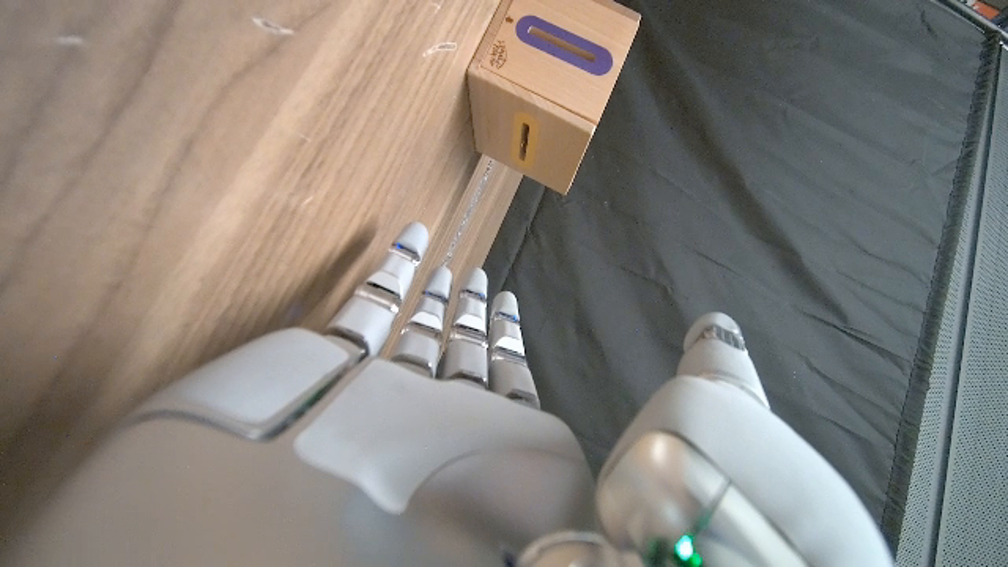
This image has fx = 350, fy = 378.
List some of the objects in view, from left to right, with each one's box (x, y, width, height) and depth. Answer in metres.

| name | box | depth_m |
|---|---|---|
| wooden box | [468, 0, 171, 194] | 0.223 |
| black fabric sheet | [487, 0, 496, 518] | 0.727 |

